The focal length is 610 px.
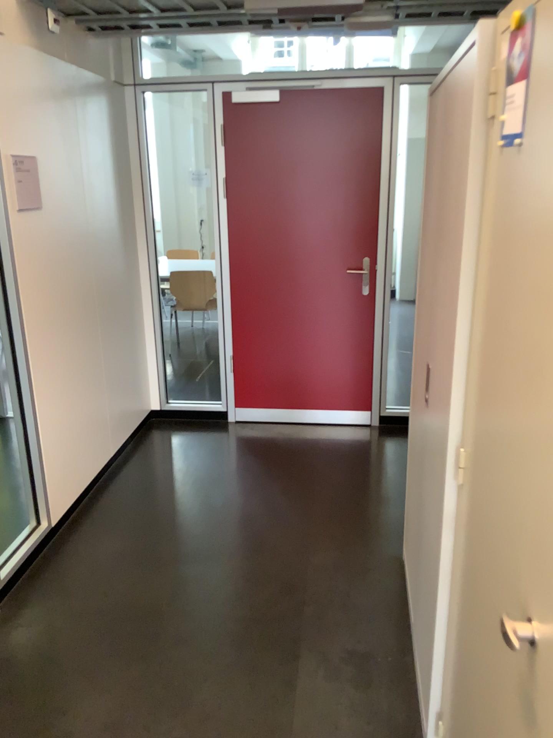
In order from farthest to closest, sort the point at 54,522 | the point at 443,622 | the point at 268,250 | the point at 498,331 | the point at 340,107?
the point at 268,250
the point at 340,107
the point at 54,522
the point at 443,622
the point at 498,331

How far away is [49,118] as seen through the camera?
8.89 feet

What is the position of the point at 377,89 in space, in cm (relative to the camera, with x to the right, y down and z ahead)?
(59, -158, 354)

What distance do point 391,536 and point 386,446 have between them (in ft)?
3.54

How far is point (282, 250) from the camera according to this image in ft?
12.6

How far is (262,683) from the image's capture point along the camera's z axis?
201 cm

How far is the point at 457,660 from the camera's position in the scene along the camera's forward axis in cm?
138

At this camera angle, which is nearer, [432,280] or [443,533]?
[443,533]

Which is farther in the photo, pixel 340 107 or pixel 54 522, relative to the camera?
pixel 340 107

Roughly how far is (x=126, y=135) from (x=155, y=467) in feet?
6.39

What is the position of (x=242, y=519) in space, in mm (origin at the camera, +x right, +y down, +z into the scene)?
(-164, 778, 3002)

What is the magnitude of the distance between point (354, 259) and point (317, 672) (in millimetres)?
2469

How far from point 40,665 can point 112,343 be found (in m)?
1.83

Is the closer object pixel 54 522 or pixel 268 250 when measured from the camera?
pixel 54 522

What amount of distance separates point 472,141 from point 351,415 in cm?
303

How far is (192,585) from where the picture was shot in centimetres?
251

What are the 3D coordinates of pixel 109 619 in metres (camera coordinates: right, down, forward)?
(-0.63, 0.98, 2.31)

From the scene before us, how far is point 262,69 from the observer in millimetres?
3447

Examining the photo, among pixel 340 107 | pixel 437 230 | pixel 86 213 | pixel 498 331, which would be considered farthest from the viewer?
pixel 340 107

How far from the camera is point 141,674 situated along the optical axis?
2.05 m

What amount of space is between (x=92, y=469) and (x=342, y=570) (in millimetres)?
1482

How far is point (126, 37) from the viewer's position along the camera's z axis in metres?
3.17

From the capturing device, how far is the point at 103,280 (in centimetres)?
336
